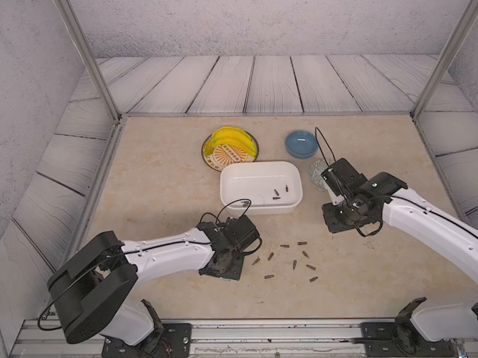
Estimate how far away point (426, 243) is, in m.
0.513
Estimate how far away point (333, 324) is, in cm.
77.9
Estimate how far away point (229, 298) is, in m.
0.810
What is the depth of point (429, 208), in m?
0.516
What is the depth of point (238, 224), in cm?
70.5
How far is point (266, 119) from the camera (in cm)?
122.0
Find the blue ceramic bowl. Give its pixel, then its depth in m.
(301, 145), 1.113 m
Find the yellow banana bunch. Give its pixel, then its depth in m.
(226, 135), 1.093 m
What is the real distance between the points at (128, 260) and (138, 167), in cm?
65.9
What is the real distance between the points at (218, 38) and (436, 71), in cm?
75.5
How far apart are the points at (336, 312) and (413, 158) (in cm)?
59.1
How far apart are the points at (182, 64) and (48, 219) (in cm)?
61.8
